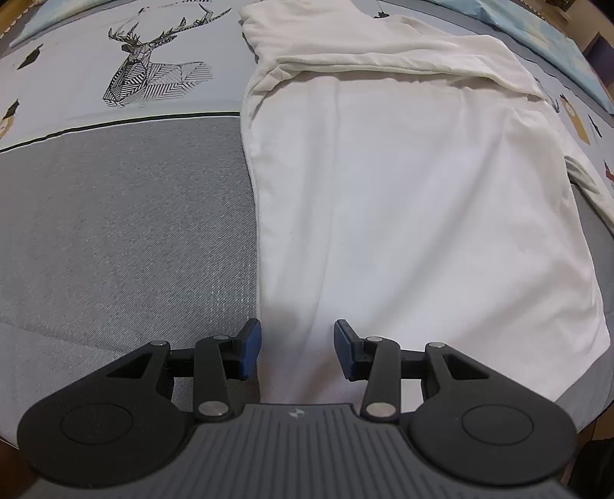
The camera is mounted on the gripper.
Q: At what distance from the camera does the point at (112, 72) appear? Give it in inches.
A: 7.8 in.
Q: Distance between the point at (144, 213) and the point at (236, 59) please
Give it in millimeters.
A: It's about 156 mm.
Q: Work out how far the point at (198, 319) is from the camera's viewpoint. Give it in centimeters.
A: Around 15.8 cm.
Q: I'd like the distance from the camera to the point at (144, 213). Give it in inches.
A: 6.7 in from the camera.
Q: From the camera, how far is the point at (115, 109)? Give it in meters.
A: Roughly 0.187 m from the viewpoint.
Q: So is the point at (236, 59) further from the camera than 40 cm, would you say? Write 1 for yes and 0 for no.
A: 0
